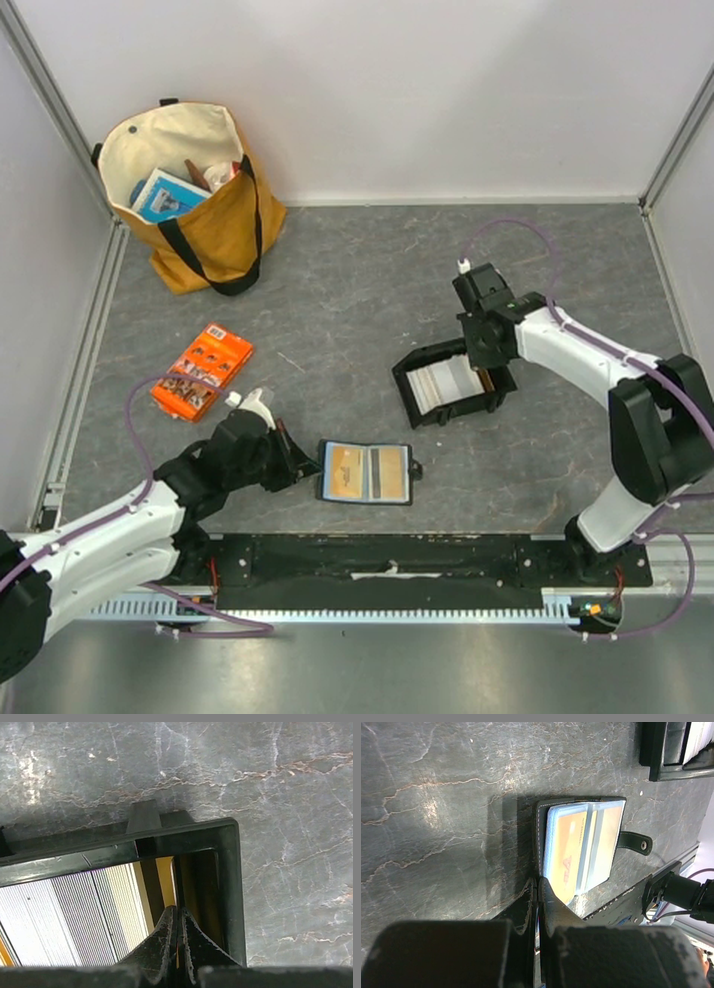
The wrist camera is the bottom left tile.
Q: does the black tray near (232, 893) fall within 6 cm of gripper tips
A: Yes
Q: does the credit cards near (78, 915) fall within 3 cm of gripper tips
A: No
